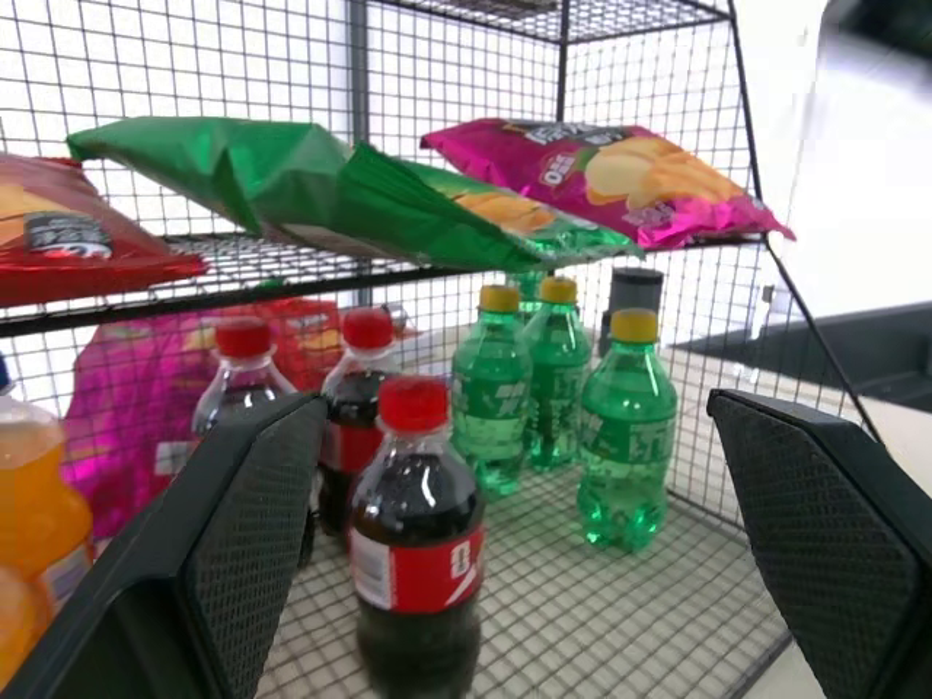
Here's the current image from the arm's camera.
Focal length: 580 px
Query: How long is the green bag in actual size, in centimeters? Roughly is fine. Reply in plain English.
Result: I make the green bag about 25 centimetres.
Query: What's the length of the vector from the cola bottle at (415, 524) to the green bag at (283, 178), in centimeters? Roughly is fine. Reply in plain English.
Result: About 14 centimetres.
